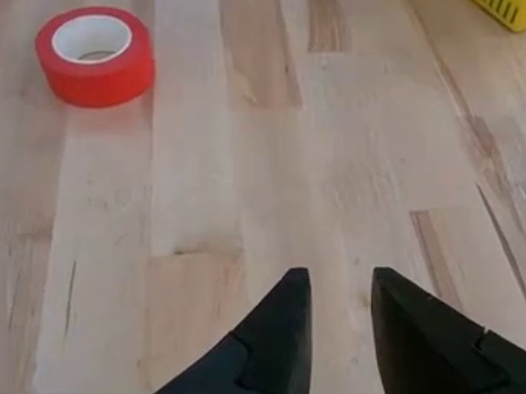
> how wide the red tape roll is? Use cm.
About 5.8cm.
